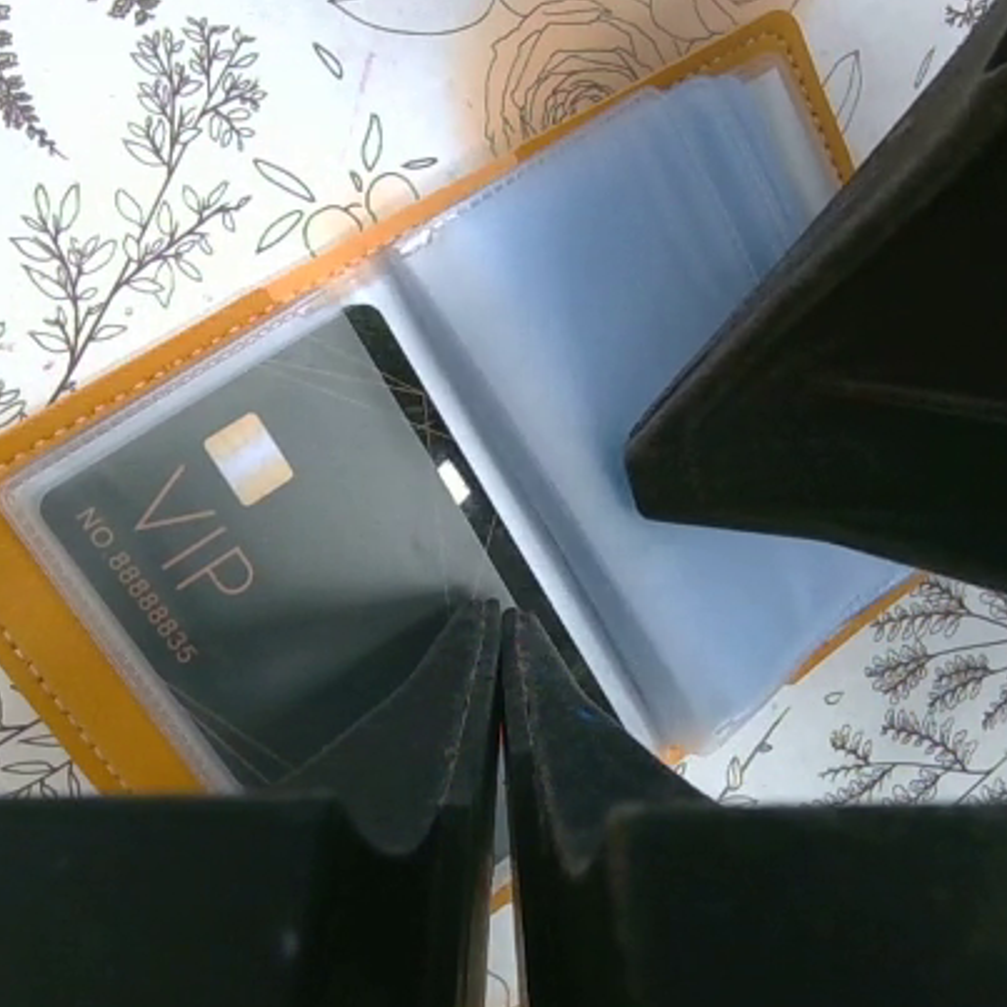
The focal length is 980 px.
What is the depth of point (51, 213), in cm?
13.2
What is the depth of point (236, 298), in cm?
14.2
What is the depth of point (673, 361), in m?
0.15
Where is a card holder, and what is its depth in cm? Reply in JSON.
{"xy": [26, 615], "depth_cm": 13.3}
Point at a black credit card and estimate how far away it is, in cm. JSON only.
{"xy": [288, 535], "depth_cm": 14.2}
